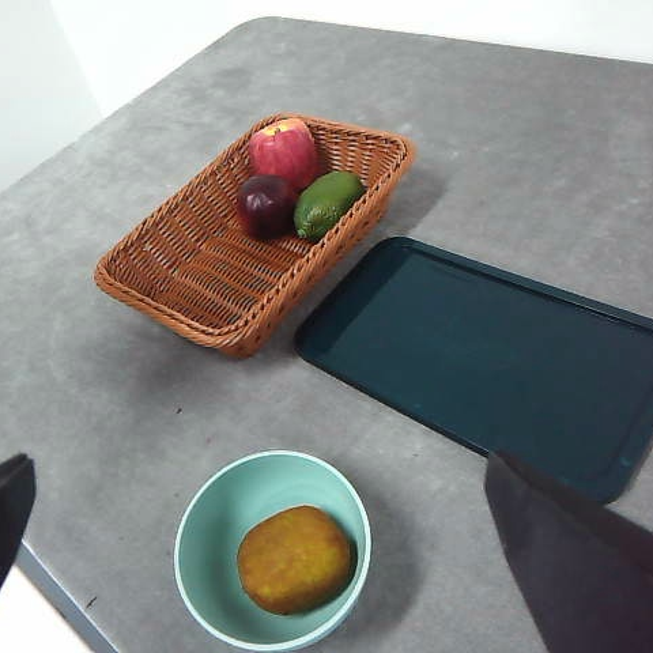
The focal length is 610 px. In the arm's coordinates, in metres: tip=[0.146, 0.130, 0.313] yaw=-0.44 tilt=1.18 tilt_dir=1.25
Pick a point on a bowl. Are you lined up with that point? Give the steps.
Bowl: at (263, 483)
Going straight down, the gripper lands: below the image
Error right in the image ≈ -0.070 m
Error up in the image ≈ 0.157 m
Image right, in the arm's axes = (cos(yaw), sin(yaw)) = (cos(-0.44), sin(-0.44)) = (0.905, -0.426)
Image up, in the arm's axes = (-sin(yaw), cos(yaw)) = (0.426, 0.905)
Move = error right × image right + error up × image up = -0.070 × (0.905, -0.426) + 0.157 × (0.426, 0.905) = (0.004, 0.172) m
Target = tip + move = (0.146, 0.130) + (0.004, 0.172) = (0.150, 0.302) m
Distance to move = √(0.004² + 0.172²) = 0.172 m
Lined up (within 0.02 m)? 0.172 ≥ 0.02, so no
